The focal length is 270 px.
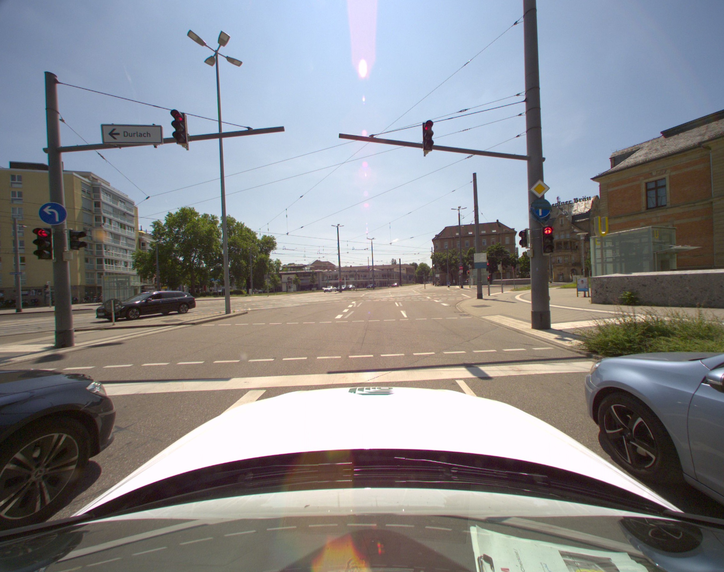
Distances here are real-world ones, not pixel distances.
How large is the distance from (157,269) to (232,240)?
16026mm

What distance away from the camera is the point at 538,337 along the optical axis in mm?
7375

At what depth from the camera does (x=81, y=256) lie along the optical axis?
4868cm

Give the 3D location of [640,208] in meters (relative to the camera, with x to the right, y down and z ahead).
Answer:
(24.52, -6.71, 24.30)

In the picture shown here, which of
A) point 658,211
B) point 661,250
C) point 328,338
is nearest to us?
point 328,338

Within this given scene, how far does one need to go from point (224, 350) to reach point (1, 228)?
69.3m

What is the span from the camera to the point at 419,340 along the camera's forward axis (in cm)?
738

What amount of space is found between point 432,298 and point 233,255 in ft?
180

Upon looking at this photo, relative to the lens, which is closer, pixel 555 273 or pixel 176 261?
pixel 176 261

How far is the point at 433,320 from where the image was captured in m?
11.3

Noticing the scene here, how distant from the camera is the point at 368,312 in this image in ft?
48.7

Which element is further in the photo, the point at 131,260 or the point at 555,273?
the point at 555,273

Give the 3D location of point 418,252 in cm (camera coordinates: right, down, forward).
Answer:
(730, -438, 3831)

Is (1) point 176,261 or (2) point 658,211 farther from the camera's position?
(1) point 176,261

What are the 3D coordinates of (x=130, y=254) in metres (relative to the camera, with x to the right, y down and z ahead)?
(-47.36, -5.84, 54.16)

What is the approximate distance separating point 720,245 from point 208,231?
70002 millimetres

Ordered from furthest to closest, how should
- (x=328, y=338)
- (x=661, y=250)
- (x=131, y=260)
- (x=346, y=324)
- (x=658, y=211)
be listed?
(x=131, y=260)
(x=658, y=211)
(x=661, y=250)
(x=346, y=324)
(x=328, y=338)

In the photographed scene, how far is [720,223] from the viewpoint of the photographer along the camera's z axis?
65.4 ft

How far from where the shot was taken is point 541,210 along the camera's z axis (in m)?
8.36

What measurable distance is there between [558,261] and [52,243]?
375ft

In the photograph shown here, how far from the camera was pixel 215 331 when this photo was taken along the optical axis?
9.50 meters

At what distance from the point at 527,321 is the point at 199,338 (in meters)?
11.2

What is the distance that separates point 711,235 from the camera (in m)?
20.9
